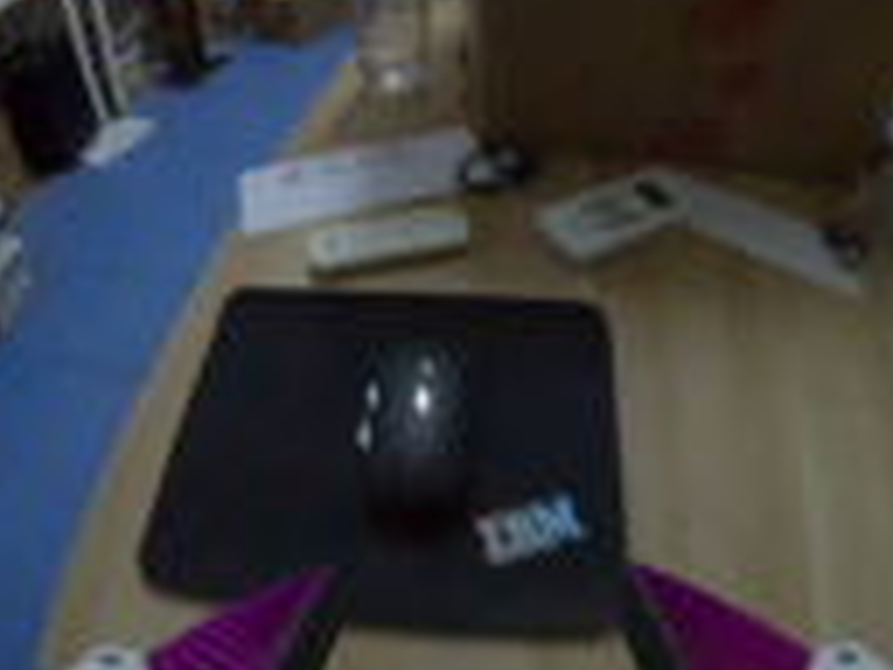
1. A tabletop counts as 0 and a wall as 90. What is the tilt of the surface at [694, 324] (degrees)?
0 deg
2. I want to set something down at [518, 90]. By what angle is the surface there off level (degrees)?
89 deg
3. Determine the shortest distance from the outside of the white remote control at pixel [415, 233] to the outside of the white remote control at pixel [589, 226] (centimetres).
5.3 cm
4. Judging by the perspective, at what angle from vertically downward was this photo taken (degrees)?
40 deg
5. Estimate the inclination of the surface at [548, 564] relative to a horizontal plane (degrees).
0 deg
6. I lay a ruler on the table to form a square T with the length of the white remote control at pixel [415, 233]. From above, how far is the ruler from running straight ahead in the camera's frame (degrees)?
14 deg
